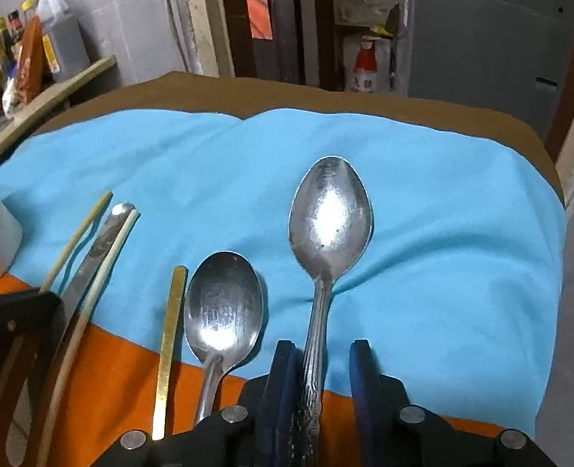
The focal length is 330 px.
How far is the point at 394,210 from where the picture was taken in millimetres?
142

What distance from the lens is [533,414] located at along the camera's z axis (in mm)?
96

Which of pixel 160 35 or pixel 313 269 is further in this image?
pixel 160 35

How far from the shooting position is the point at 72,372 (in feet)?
0.395

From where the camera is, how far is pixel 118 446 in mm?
61

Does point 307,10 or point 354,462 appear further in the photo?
point 307,10

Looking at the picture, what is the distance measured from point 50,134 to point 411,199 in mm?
323

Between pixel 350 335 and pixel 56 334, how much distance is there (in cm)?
14.1

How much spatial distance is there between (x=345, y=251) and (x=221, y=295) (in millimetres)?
53

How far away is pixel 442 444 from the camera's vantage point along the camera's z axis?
0.058 metres

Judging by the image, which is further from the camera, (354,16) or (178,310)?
(354,16)

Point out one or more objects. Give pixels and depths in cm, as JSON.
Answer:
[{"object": "large spoon", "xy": [330, 218], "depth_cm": 13.8}, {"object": "smaller spoon", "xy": [224, 310], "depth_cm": 12.3}, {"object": "brass-coloured stick", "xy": [173, 321], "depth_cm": 12.9}]

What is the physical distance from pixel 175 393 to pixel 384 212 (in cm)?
11.6

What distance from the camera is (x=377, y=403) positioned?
0.078m

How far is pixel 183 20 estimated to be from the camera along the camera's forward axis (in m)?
0.506

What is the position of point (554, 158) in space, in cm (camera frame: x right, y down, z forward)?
(52.4, -16.6, 49.7)

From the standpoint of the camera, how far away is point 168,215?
0.549 feet

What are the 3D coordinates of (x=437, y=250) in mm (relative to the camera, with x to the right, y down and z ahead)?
(63, 6, 131)
